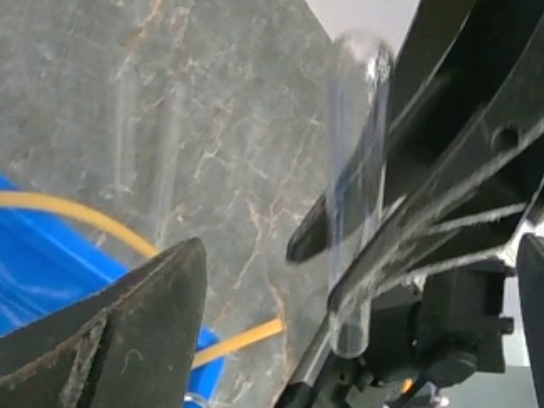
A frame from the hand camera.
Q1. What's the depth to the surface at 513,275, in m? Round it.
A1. 0.49 metres

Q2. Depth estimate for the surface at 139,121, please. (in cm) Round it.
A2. 50 centimetres

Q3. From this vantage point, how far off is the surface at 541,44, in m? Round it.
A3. 0.18 metres

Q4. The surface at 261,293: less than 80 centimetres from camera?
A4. yep

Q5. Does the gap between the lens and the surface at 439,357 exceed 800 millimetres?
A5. nope

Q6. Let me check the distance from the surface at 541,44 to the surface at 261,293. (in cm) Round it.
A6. 38 centimetres

